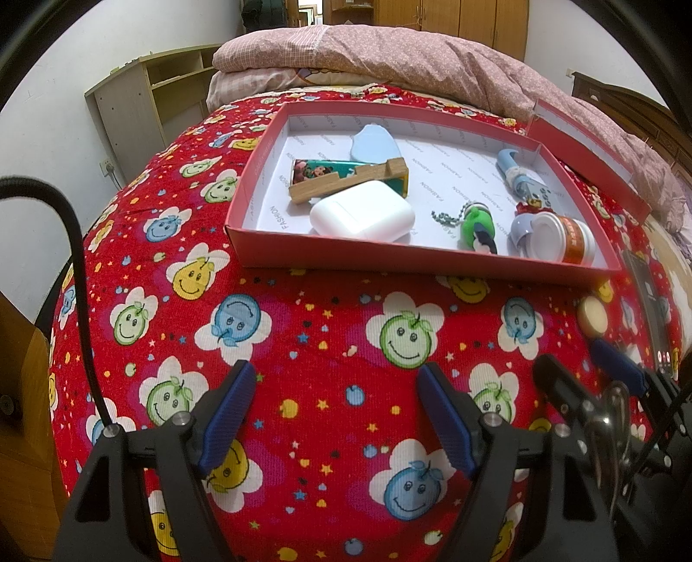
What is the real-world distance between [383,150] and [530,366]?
0.596 feet

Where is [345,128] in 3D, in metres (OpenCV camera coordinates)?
(0.010, -0.161, 0.220)

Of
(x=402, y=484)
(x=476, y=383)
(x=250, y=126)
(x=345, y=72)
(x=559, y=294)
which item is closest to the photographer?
(x=402, y=484)

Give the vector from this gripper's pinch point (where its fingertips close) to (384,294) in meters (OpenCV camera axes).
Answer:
(0.026, -0.036, 0.006)

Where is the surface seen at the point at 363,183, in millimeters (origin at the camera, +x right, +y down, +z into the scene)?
(18, -68, 151)

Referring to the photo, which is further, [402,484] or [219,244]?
[219,244]

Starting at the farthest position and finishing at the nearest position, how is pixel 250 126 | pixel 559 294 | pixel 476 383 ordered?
1. pixel 250 126
2. pixel 559 294
3. pixel 476 383

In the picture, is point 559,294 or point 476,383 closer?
point 476,383

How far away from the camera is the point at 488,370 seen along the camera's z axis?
116mm

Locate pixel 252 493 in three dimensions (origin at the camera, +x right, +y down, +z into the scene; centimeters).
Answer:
(-3.7, 8.9, 9.1)

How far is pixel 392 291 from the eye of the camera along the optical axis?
0.450 feet

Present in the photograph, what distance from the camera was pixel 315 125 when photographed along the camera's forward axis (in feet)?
0.717

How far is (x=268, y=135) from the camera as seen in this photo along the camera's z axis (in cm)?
17.0

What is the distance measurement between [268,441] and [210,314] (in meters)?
0.073

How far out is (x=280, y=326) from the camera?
0.422ft

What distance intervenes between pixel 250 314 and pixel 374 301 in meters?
0.064

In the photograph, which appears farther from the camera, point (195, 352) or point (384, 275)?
point (384, 275)

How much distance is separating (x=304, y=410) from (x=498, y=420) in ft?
0.262

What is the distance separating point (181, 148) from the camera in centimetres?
24.3

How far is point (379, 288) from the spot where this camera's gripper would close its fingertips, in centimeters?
4.6

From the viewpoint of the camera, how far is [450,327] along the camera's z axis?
0.127 m

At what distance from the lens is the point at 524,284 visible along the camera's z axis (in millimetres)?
140

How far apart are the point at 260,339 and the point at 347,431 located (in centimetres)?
6.0

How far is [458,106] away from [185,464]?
1.981ft

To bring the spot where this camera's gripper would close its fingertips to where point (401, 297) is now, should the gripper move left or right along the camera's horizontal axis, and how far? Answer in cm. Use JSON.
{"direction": "right", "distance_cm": 3.5}

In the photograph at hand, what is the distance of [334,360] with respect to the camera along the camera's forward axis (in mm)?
121

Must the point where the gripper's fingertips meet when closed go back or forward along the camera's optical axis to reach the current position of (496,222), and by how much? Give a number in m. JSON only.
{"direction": "forward", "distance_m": 0.034}
